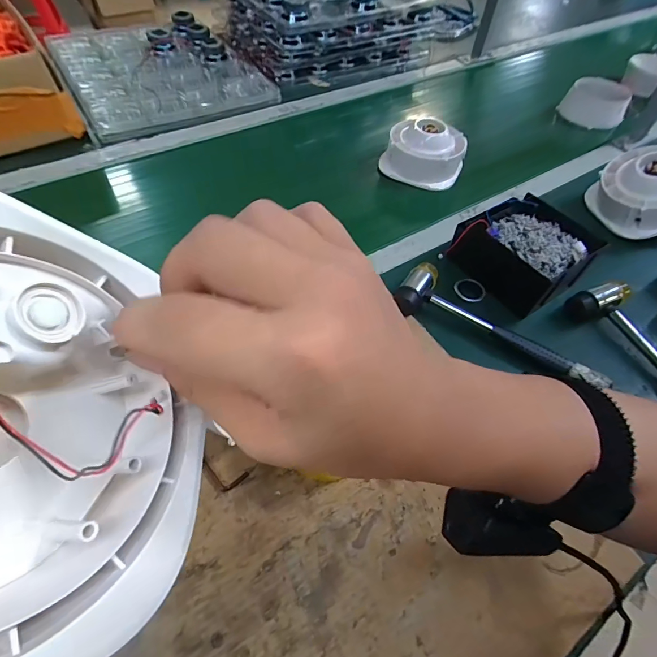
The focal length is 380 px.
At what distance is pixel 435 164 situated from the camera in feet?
2.047

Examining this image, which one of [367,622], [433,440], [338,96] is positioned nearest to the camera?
[433,440]

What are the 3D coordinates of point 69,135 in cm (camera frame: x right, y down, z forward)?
(-44.4, -33.0, 64.3)

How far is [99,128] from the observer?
66.6 centimetres

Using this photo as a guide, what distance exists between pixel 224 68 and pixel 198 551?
0.941 meters

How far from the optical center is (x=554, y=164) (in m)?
0.743

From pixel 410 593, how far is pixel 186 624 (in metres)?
0.175

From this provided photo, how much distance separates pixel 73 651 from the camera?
0.372ft

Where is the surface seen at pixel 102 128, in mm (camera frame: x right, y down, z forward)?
(-401, -355, 668)

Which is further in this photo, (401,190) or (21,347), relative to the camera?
(401,190)

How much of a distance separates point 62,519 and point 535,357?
0.445 metres

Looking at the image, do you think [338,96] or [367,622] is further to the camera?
[338,96]

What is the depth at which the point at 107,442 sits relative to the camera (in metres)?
0.160

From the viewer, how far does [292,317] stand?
11.6 centimetres

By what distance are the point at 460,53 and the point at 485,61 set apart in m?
0.068

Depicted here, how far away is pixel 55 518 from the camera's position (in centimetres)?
13.7

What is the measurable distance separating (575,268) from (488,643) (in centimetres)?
40.5

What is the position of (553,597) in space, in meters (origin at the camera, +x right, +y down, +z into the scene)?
(0.182, 0.217, 0.304)

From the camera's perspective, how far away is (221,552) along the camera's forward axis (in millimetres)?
317

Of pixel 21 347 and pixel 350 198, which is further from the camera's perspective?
pixel 350 198

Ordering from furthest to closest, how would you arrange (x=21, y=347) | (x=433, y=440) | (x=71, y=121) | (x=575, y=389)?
1. (x=71, y=121)
2. (x=575, y=389)
3. (x=433, y=440)
4. (x=21, y=347)

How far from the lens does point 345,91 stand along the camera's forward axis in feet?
2.763

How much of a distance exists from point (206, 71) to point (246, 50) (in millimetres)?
137
